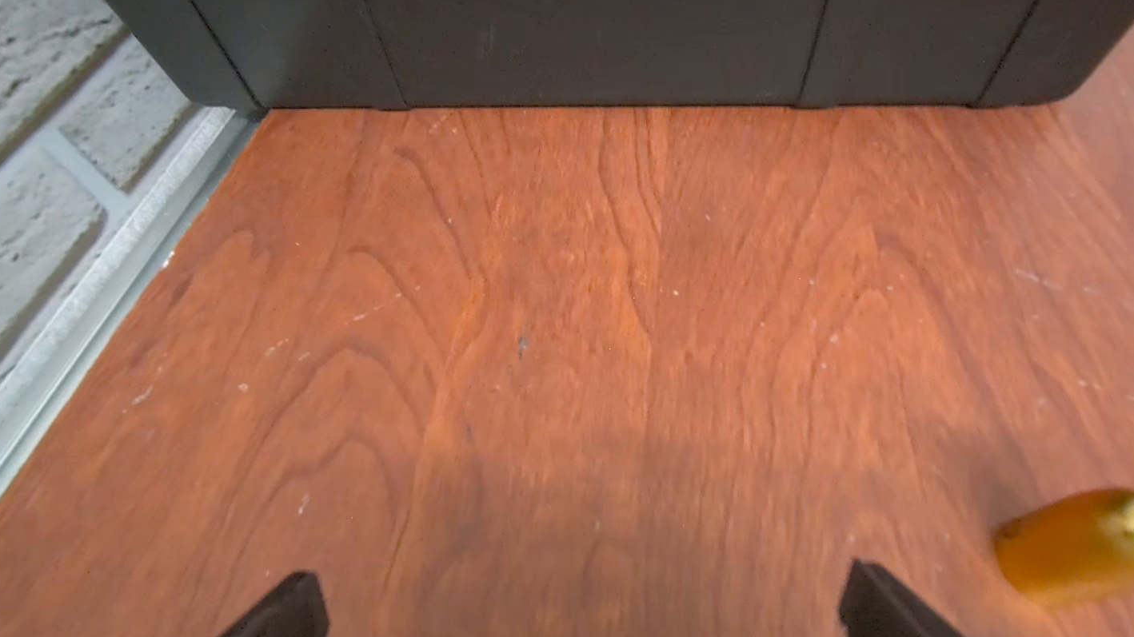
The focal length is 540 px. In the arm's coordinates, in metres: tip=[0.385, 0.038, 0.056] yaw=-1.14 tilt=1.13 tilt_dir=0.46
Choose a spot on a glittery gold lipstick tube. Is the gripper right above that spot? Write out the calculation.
Glittery gold lipstick tube: at (1106, 541)
Spot straight below the gripper: (605, 624)
Error right in the picture ≈ 0.106 m
Error up in the picture ≈ 0.010 m
Picture right, in the arm's axes = (cos(yaw), sin(yaw)) = (cos(-1.14), sin(-1.14)) = (0.418, -0.909)
Picture up, in the arm's axes = (-sin(yaw), cos(yaw)) = (0.909, 0.418)
Move = error right × picture right + error up × picture up = 0.106 × (0.418, -0.909) + 0.010 × (0.909, 0.418) = (0.053, -0.092) m
Target = tip + move = (0.385, 0.038) + (0.053, -0.092) = (0.438, -0.054) m
Length of the move = √(0.053² + (-0.092)²) = 0.106 m
Lined up (within 0.02 m)? 0.106 ≥ 0.02, so no
